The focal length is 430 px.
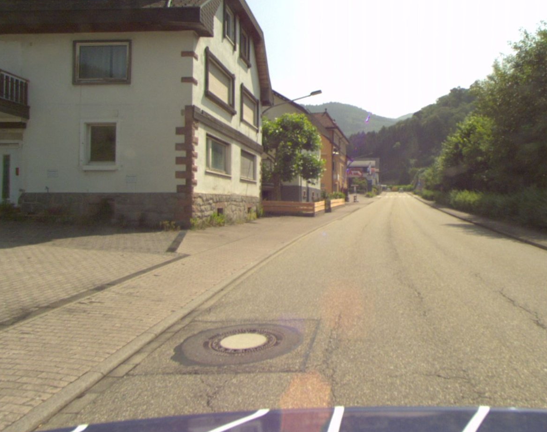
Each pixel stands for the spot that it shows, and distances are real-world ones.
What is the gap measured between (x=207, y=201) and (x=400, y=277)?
862 cm

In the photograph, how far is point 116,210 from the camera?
14.6 m

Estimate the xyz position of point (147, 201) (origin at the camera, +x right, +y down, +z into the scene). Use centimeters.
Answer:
(-382, -49, 1442)

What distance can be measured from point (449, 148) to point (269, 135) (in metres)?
25.0

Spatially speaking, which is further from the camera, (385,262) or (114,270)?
(385,262)

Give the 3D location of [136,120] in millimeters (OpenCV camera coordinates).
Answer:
(-4243, -3087, 14475)

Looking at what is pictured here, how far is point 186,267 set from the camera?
937cm

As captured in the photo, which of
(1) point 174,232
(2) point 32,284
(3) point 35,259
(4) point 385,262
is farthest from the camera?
(1) point 174,232

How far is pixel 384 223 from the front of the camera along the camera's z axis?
22.4 metres

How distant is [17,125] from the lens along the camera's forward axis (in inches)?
590

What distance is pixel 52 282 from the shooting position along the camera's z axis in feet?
25.5

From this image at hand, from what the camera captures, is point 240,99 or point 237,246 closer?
point 237,246

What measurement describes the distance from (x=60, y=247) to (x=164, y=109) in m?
5.53

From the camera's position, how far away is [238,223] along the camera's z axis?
18906 millimetres

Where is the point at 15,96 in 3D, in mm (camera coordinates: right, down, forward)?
(-7893, -3795, 14776)

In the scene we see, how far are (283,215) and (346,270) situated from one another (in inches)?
639

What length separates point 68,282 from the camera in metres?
7.88

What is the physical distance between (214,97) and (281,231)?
18.7ft

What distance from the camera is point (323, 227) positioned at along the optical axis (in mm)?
19704

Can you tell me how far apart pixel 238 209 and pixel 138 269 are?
10301mm

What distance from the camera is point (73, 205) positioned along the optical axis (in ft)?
48.8

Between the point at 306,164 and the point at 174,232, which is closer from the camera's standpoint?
the point at 174,232

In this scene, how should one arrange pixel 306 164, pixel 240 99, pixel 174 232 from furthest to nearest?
pixel 306 164 > pixel 240 99 > pixel 174 232
